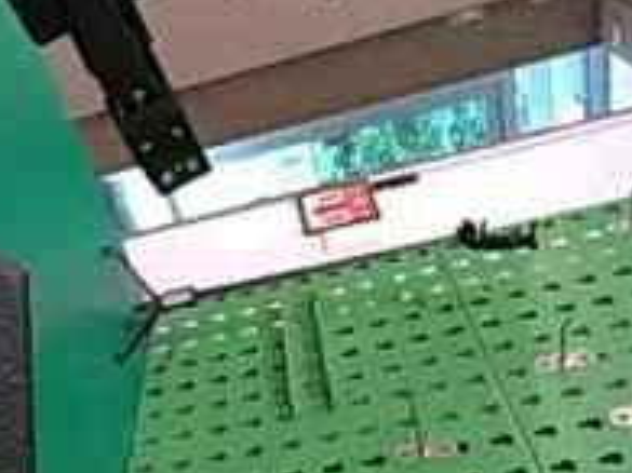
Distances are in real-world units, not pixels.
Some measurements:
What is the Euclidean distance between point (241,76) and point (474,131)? 1.35 m
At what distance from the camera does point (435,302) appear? 1.10 m
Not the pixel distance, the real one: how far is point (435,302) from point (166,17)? 1.66 m
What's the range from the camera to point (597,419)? 0.87 m
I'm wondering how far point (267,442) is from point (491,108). 2.72 m
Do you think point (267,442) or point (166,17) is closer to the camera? Point (267,442)
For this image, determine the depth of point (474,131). 3.43 m
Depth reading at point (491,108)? 3.36 m
